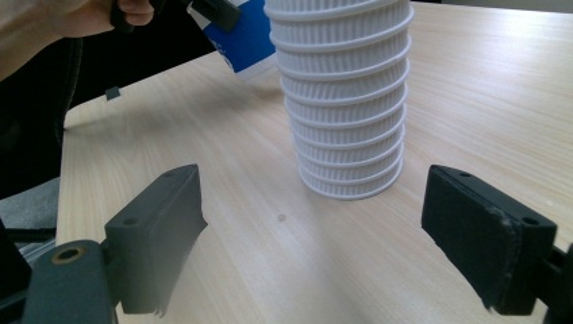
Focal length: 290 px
Checking the point at column 442, row 249 against the point at column 279, row 266, the one with less depth is the point at column 442, row 249.
distance from the point at column 442, row 249 to the point at column 512, row 65 is roughly 11.7 inches
The estimated distance from the point at column 465, row 236 to the point at column 279, row 266 is 4.5 inches.
The camera depth at the point at column 295, row 173 is 9.2 inches.
Seen from the camera, the point at column 477, row 191 lies at a depth of 3.1 inches.
